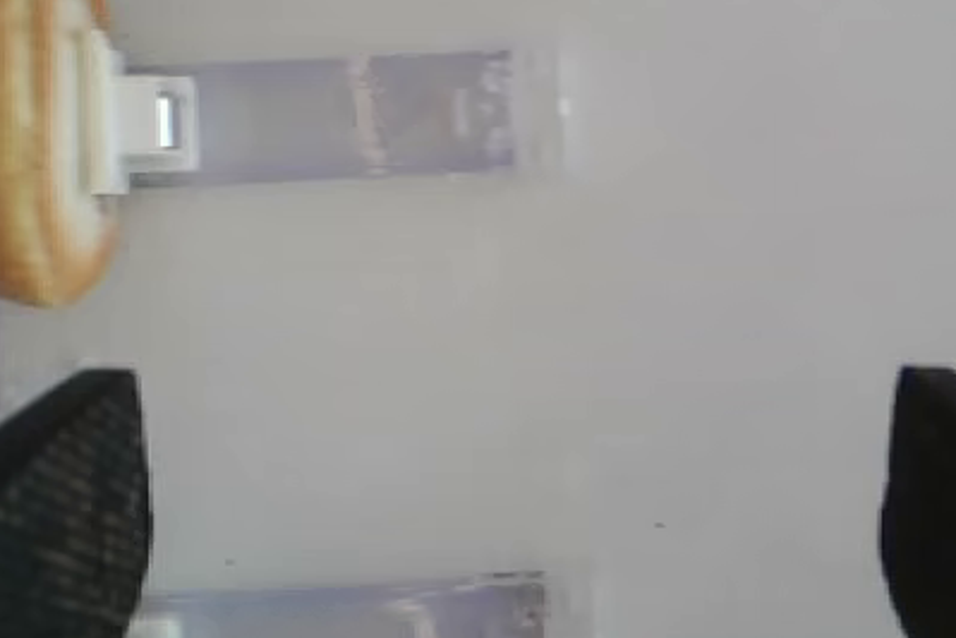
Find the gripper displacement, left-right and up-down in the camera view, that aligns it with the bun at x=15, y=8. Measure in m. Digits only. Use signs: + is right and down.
[-0.099, -0.019]
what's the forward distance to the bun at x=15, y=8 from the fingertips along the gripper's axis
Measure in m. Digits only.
0.127
